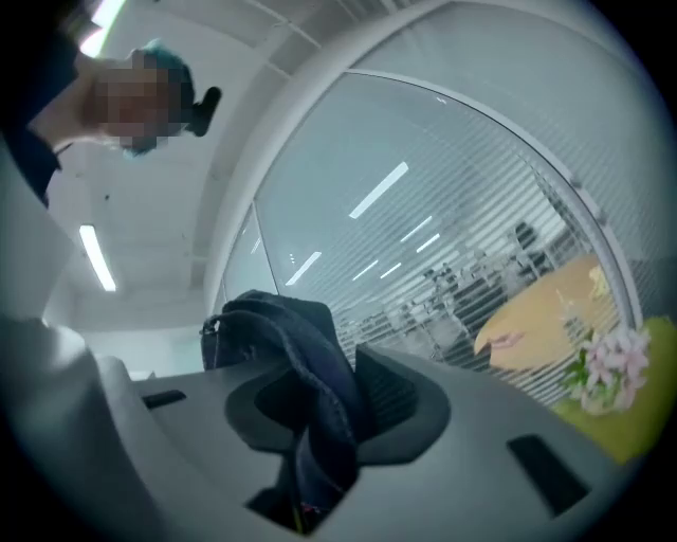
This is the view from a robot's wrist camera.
### What's the depth to pixel (399, 306)?
Pixel (399, 306) sits about 0.424 m away.

### I want to know how far pixel (220, 283) is from the camera.
Close to 1.649 m.

### Pixel (431, 198) and pixel (273, 242): which of them is farther from the lens?
Probably pixel (273, 242).

### Is pixel (273, 236) at a shallower depth than pixel (205, 212)?
yes

### depth of pixel (426, 203)
Around 0.372 m.

